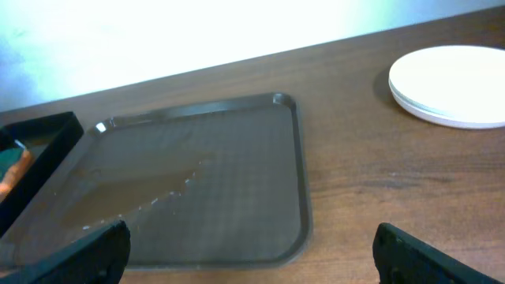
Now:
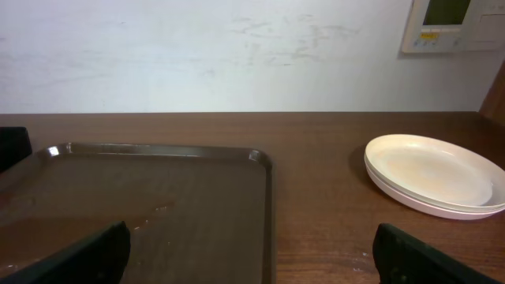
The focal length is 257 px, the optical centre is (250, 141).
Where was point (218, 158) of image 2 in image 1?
[245, 107]
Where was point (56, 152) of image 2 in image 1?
[103, 128]
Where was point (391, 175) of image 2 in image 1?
[419, 95]
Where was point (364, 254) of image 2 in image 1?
[391, 174]
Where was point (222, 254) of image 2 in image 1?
[262, 191]
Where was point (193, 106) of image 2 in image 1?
[211, 60]
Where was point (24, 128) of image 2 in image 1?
[71, 112]
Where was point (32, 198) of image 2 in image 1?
[98, 169]
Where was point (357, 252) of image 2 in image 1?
[385, 172]
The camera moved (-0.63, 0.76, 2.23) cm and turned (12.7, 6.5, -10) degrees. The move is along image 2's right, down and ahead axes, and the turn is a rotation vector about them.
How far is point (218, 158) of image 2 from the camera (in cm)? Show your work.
Match in image 1: (245, 107)
Lens distortion: small
Without the rotation = (245, 107) rotated by (-12.7, -6.5, 10) degrees = (217, 161)
Disparity in y = 161 − 158 = 3 px, too small to triangulate
Depth ≈ 44.5 cm
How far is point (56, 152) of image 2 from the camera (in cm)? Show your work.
Match in image 1: (103, 128)
Lens distortion: small
Without the rotation = (103, 128) rotated by (-12.7, -6.5, 10) degrees = (61, 156)
Disparity in x = 61 − 56 = 5 px, too small to triangulate
Depth ≈ 45.1 cm
